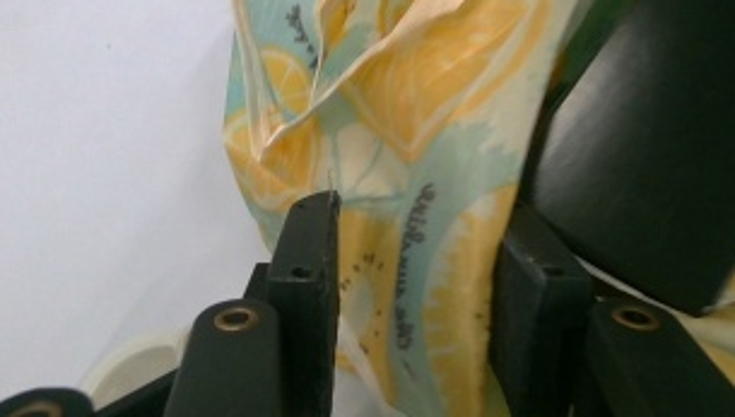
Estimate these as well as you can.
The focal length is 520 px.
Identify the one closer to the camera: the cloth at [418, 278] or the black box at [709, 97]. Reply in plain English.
Between the cloth at [418, 278] and the black box at [709, 97], the lens is nearest to the cloth.
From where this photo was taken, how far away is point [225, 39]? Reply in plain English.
The range from the camera to point [225, 39] is 21.8cm.
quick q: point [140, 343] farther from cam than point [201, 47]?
No.
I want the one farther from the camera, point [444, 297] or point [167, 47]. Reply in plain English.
Between point [167, 47] and point [444, 297], the one that lies farther from the camera is point [167, 47].
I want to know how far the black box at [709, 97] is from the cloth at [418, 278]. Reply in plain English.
The distance from the black box at [709, 97] to the cloth at [418, 278] is 8.0cm.
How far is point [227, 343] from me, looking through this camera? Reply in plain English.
Point [227, 343] appears at a camera distance of 6.5cm.
